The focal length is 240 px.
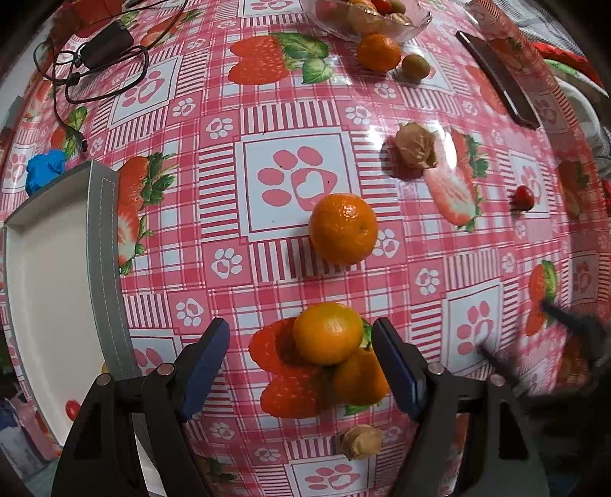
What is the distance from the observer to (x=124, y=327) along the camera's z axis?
0.130m

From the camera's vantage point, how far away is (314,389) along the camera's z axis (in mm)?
141

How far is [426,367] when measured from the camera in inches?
2.83

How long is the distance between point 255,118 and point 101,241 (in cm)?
13.5

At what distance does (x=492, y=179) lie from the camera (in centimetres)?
14.9

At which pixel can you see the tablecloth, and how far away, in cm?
[229,214], 14.0 cm

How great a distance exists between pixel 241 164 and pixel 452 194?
0.153 m

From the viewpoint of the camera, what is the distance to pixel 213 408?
0.137 metres

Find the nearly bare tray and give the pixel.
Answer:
(50, 267)

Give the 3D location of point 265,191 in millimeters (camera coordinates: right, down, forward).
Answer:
(-22, -42, 141)

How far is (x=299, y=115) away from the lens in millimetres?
142

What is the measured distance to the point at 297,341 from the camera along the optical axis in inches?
4.66

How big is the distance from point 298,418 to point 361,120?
21.7 centimetres

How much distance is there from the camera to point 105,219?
121 millimetres

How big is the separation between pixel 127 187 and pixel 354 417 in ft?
0.789

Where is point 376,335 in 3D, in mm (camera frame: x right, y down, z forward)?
(37, 37, 108)
